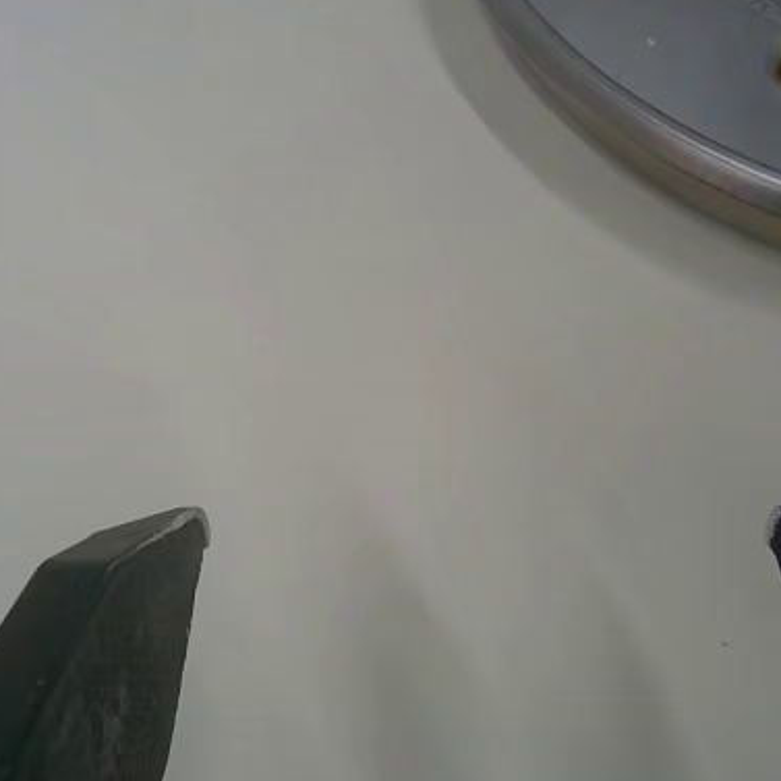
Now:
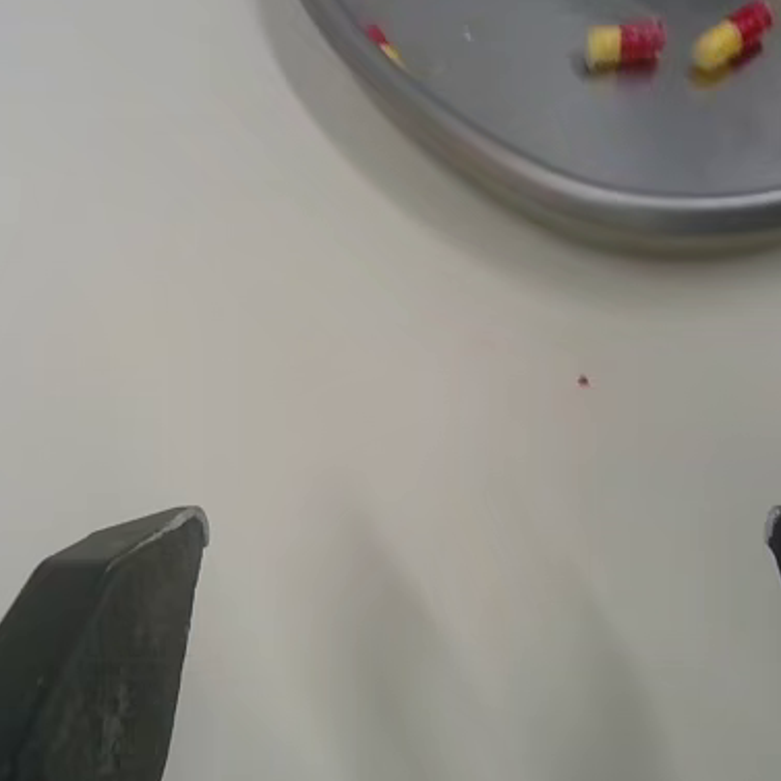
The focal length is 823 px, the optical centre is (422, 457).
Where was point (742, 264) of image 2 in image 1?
out of view
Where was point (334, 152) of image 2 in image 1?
[512, 157]
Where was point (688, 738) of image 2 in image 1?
out of view
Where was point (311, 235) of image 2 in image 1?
[493, 241]
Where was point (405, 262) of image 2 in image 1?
[593, 269]
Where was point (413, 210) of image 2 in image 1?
[598, 216]
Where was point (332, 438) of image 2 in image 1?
[525, 450]
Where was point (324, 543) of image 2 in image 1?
[520, 559]
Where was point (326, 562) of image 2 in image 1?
[523, 579]
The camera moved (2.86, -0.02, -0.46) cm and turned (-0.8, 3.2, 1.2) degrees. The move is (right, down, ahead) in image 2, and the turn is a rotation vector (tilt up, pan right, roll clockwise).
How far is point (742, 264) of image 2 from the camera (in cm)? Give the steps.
In image 1: out of view, so can't triangulate
Depth ~ 16.8 cm
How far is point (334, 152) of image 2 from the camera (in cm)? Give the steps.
In image 1: (512, 157)
Lens distortion: small
Without the rotation = (512, 157) rotated by (0.8, -3.2, -1.2) degrees = (460, 144)
Shift in x = 460 - 334 = 126 px
Pixels from centre = 460 - 422 = 38 px
Depth = (focal length * move right - pixels from centre * move ahead) / shift = (823 * 2.86 - 38 * (-0.46)) / 126 = (2353.78 - (-17.48)) / 126 = 2371.26 / 126 = 18.8 cm
